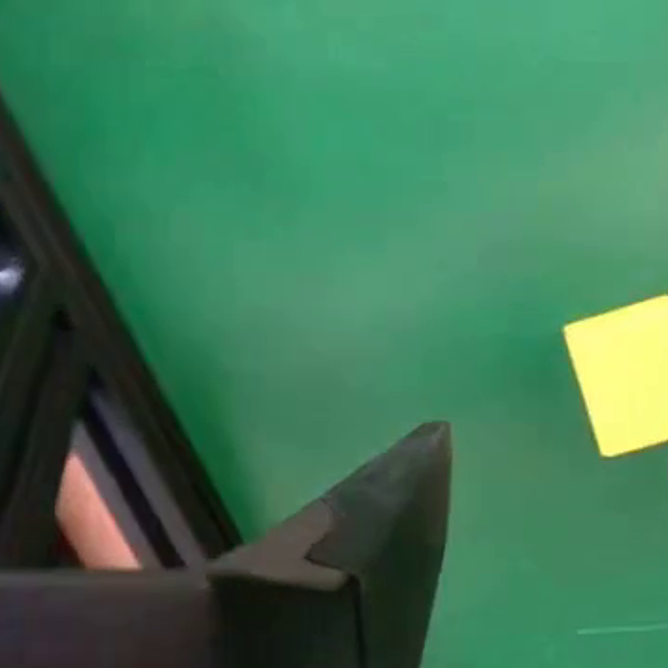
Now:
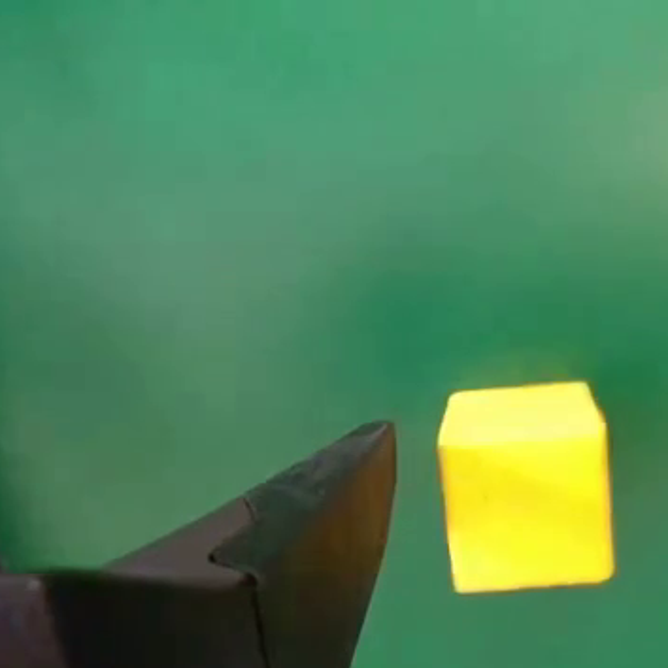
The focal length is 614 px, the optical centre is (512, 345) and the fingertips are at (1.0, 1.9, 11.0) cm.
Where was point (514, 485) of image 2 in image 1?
[631, 366]
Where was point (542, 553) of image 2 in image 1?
[664, 416]
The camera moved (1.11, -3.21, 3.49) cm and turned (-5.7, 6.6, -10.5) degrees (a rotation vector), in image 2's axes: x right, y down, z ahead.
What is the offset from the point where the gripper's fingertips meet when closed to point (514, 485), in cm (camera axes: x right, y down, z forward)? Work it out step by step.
Same point in image 1: (631, 366)
Lens distortion: small
With the camera's turn undone = (631, 366) rotated by (5.7, -6.6, 10.5) degrees = (559, 320)
Disparity in y = 320 − 485 = -165 px
Pixels from centre = 320 − 345 = -25 px
Depth = (focal length × move down − pixels from centre × move ahead) / disparity = (614 × (-3.21) − (-25) × 3.49) / (-165) = (-1970.94 − (-87.25)) / (-165) = -1883.69 / (-165) = 11.4 cm
Right of the camera = (x − centre x) × depth / focal length = (514 − 512) × 11.4 / 614 = 0.0 cm
Down from the camera = (y − centre y) × depth / focal length = (485 − 345) × 11.4 / 614 = 2.6 cm
Offset = (right, down, depth) − fingertips = (0.0, 2.6, 11.4) − (1.0, 1.9, 11.0) = (-1.0, 0.7, 0.4) cm
Would closing now pinch that exact spot? yes
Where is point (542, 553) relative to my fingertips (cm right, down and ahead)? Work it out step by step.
Same point in image 1: (664, 416)
Lens distortion: small
With the camera's turn undone = (664, 416) rotated by (5.7, -6.6, 10.5) degrees = (581, 373)
Disparity in y = 373 − 553 = -180 px
Pixels from centre = 373 − 345 = 28 px
Depth = (focal length × move down − pixels from centre × move ahead) / disparity = (614 × (-3.21) − 28 × 3.49) / (-180) = (-1970.94 − 97.72) / (-180) = -2068.66 / (-180) = 11.5 cm
Right of the camera = (x − centre x) × depth / focal length = (542 − 512) × 11.5 / 614 = 0.6 cm
Down from the camera = (y − centre y) × depth / focal length = (553 − 345) × 11.5 / 614 = 3.9 cm
Offset = (right, down, depth) − fingertips = (0.6, 3.9, 11.5) − (1.0, 1.9, 11.0) = (-0.4, 2.0, 0.5) cm
Would closing now pinch that exact spot? no
